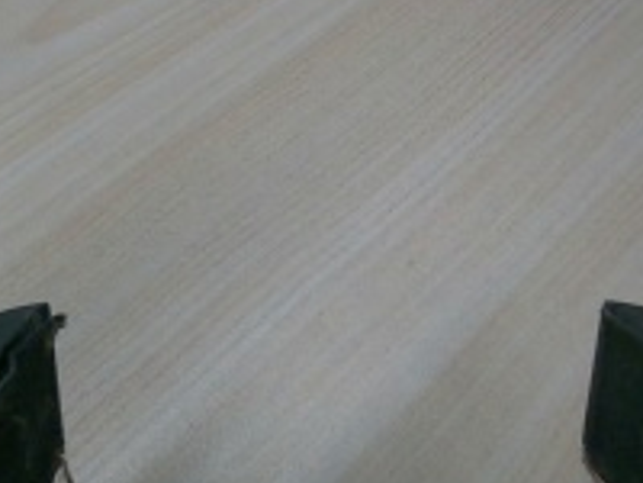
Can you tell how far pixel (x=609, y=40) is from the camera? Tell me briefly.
Roughly 18.9 centimeters from the viewpoint.
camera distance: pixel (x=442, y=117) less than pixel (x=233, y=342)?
No.
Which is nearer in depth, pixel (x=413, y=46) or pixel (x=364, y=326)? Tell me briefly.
Pixel (x=364, y=326) is nearer.
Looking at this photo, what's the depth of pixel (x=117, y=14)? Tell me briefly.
Maybe 18.7 centimeters.
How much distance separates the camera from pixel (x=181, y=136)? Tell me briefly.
Roughly 16.4 centimeters.
